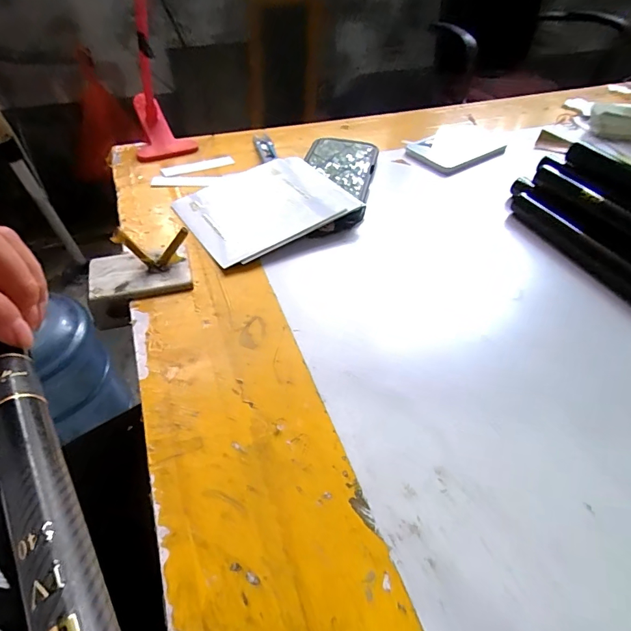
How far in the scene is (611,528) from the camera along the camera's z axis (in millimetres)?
230

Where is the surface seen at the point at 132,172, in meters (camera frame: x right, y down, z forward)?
(-0.208, -0.163, 0.474)

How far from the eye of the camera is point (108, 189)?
1376mm

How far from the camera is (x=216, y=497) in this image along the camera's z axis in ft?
0.772

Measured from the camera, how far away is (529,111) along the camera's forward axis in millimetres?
639

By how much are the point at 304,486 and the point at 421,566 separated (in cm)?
7.3

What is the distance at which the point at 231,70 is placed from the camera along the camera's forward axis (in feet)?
4.502

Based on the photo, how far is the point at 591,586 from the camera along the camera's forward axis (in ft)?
0.691

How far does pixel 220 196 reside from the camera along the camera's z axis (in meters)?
0.465

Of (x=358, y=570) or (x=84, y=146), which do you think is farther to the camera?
(x=84, y=146)

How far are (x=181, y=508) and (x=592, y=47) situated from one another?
6.592 ft

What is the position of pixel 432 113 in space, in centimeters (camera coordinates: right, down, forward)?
(17.2, -29.5, 60.9)

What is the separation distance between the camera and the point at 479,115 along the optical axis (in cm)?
60.9

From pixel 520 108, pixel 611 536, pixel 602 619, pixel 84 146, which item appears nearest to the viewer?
pixel 602 619

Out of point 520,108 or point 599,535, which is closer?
point 599,535

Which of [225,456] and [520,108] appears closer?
[225,456]

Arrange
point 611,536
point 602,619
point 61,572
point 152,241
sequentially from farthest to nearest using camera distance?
1. point 152,241
2. point 611,536
3. point 602,619
4. point 61,572

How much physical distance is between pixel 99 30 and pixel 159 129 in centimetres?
97.5

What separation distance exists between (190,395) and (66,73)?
1.336m

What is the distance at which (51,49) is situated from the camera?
1.149m

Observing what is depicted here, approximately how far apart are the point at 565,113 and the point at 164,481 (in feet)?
2.286

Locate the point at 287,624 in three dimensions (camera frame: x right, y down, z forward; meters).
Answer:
(-0.013, 0.146, 0.197)

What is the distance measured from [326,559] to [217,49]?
1.535 metres
